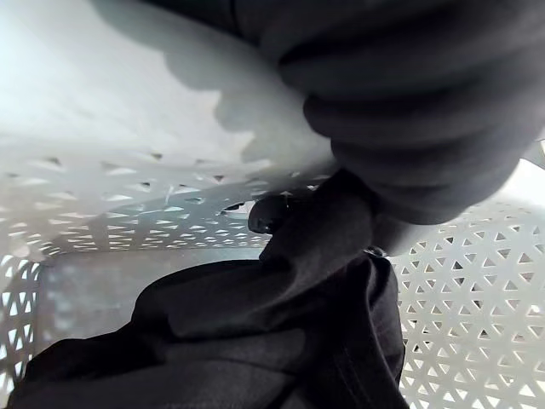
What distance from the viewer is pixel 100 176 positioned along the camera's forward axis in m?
0.08

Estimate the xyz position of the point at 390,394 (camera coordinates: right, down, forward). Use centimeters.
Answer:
(3.1, 5.0, 7.0)

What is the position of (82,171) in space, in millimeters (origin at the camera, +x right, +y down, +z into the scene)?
(-57, -12, 74)

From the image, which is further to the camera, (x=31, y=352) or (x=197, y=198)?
(x=31, y=352)

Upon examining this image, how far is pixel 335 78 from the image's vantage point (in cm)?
4.7

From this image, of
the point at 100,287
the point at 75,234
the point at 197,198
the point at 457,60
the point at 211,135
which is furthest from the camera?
the point at 100,287

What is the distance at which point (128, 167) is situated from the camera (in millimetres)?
74

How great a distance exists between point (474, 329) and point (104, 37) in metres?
0.24

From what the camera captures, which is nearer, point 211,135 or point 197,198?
point 211,135

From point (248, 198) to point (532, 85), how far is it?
85 millimetres

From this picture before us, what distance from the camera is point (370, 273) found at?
96mm

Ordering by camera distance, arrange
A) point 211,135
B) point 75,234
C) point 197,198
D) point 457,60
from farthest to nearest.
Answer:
point 75,234 > point 197,198 > point 211,135 > point 457,60

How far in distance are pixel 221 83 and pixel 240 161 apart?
0.03 m

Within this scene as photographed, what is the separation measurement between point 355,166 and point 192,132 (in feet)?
0.14

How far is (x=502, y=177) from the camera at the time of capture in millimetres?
64

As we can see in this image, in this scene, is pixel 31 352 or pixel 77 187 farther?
pixel 31 352

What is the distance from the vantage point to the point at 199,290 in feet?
0.25

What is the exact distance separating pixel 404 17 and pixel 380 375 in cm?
8.4

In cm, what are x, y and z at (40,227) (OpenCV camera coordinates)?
(-10.7, 0.6, 11.5)

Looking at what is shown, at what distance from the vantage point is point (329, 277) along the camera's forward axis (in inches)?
3.52

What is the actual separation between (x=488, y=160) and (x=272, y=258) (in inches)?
2.30

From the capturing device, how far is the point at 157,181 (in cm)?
8.4

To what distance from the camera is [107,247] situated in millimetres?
184
